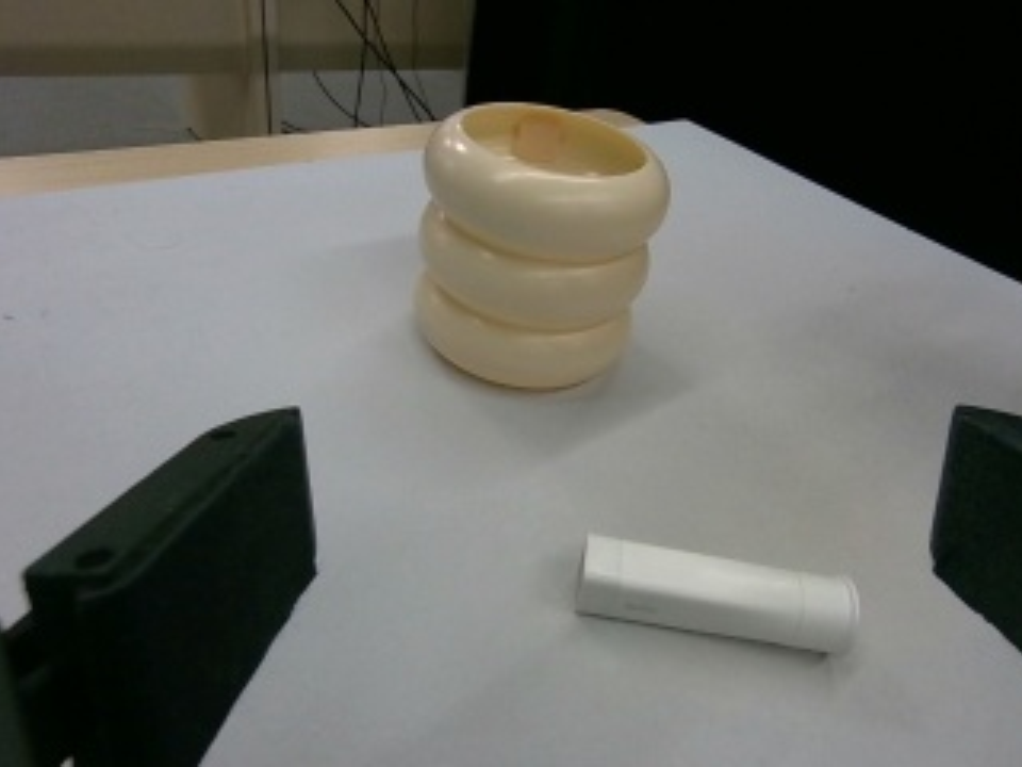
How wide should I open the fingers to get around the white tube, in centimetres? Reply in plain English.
The span of the white tube from edge to edge is 2.2 centimetres.
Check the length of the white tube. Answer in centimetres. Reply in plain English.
In the real world, the longest dimension of the white tube is about 8.9 centimetres.
